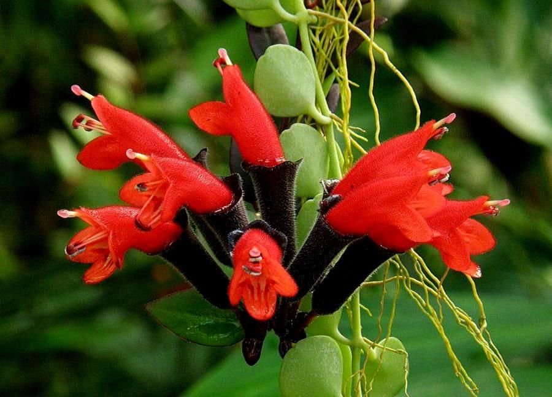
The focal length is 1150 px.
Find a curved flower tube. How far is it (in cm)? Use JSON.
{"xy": [113, 239], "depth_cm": 25.3}
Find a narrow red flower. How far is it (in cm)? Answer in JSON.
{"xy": [400, 158], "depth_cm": 25.2}
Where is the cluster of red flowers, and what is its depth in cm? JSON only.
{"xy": [257, 252], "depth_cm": 24.1}
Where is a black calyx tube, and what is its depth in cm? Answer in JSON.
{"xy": [276, 198], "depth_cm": 26.1}
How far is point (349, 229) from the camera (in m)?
0.252
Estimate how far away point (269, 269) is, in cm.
23.8
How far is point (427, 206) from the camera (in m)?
0.248
